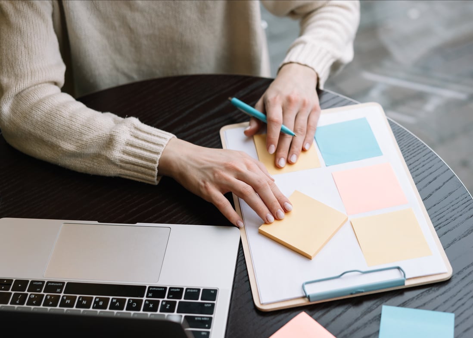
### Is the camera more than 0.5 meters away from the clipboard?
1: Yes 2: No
1

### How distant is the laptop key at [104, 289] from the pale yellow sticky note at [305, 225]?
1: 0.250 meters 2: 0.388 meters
1

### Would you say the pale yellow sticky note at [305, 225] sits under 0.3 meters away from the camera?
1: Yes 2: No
2

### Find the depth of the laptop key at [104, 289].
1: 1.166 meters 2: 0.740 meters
2

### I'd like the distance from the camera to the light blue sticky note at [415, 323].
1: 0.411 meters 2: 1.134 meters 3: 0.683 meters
3

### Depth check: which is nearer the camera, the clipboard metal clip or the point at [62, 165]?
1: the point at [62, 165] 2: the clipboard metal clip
2

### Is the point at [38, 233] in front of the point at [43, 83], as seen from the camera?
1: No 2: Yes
2

